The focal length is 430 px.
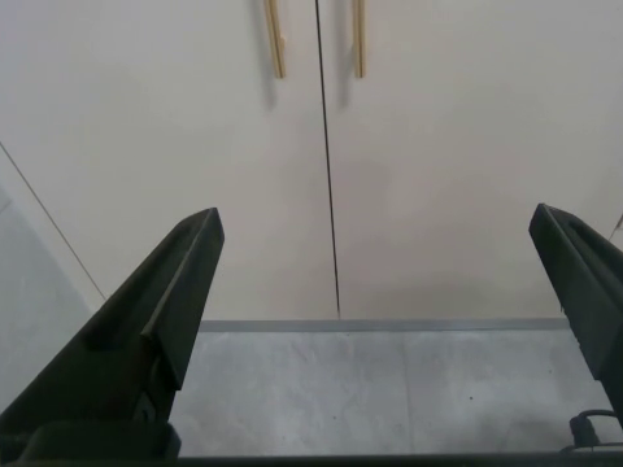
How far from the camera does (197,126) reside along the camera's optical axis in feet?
1.61

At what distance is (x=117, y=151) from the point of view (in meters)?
0.52

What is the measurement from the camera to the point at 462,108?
1.482ft

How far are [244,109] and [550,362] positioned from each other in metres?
0.67

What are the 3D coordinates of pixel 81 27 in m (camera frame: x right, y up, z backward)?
(-0.221, 0.198, -0.426)

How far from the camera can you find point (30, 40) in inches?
17.34

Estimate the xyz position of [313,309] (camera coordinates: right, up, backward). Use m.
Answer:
(0.004, -0.127, -0.710)

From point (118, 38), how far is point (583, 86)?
477mm

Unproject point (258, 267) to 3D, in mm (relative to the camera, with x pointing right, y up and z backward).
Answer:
(-79, -52, -649)

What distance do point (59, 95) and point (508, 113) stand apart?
19.28 inches

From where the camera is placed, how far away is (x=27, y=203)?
1.879 feet

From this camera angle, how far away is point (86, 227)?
0.61 m

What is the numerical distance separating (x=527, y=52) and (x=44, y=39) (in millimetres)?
479

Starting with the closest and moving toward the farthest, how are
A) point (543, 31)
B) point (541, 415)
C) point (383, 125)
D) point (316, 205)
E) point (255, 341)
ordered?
1. point (543, 31)
2. point (383, 125)
3. point (316, 205)
4. point (541, 415)
5. point (255, 341)

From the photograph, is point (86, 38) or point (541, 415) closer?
point (86, 38)

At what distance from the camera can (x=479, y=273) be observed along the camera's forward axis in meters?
0.63

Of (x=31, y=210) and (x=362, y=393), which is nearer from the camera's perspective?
(x=31, y=210)

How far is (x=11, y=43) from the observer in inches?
17.50

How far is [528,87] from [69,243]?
2.049 ft

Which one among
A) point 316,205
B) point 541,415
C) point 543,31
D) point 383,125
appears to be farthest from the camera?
point 541,415

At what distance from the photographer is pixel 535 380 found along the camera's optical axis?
0.70 meters

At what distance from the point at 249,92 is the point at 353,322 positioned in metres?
0.48

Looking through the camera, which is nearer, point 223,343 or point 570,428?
point 570,428
